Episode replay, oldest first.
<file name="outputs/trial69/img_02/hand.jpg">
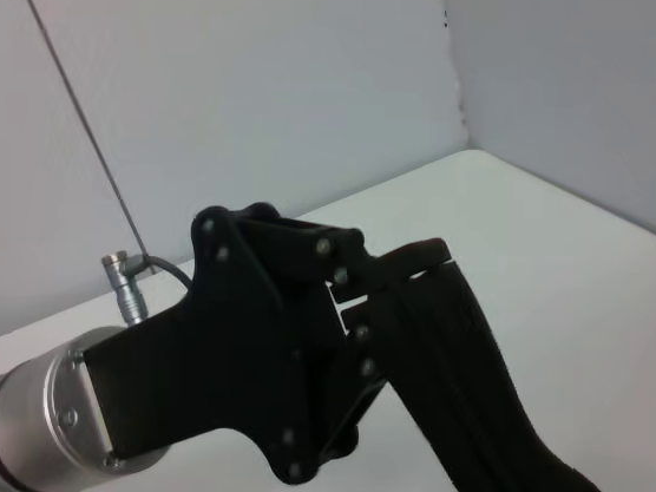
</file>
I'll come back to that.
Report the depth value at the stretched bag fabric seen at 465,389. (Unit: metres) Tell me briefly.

About 0.173 m.

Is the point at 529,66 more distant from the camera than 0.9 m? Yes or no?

no

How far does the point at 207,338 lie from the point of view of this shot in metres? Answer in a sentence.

That's 0.206 m.

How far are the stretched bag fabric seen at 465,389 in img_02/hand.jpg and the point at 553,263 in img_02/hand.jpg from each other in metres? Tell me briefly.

roughly 0.463 m

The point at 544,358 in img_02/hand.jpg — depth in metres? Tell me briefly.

0.509 m or so.

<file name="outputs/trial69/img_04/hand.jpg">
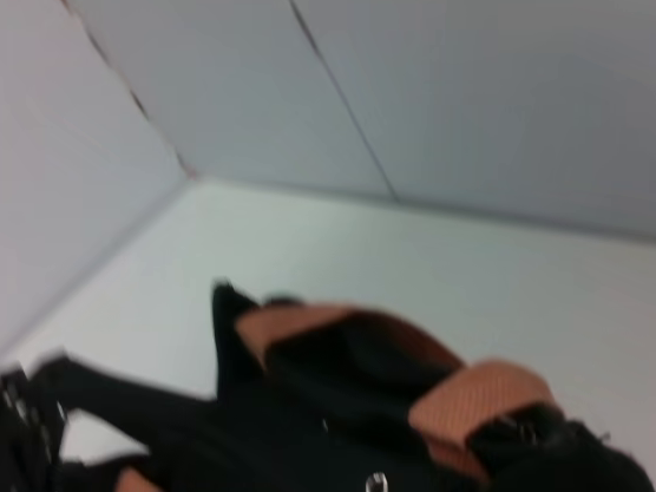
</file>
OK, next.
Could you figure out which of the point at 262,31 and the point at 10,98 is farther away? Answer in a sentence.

That's the point at 10,98.

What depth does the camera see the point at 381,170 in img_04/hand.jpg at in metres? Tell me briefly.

Around 0.696 m.

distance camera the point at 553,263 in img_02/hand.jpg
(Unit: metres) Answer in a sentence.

The point at 553,263 in img_02/hand.jpg sits about 0.607 m away.

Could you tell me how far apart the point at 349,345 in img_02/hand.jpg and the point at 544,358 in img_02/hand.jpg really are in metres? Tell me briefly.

Around 0.357 m.

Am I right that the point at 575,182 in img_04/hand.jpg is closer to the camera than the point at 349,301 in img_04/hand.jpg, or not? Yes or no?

yes

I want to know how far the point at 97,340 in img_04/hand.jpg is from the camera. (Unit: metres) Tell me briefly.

Roughly 0.826 m from the viewpoint.

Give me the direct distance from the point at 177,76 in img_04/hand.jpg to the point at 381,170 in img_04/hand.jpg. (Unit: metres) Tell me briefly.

Roughly 0.286 m in a straight line.

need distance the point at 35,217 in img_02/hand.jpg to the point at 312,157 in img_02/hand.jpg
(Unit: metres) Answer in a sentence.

The distance is about 0.290 m.

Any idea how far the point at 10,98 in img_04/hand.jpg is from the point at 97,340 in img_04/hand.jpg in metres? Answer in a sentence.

I get 0.296 m.

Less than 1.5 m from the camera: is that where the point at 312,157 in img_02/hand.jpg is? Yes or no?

yes

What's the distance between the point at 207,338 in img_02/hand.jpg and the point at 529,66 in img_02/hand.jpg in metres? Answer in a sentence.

The distance is about 0.564 m.

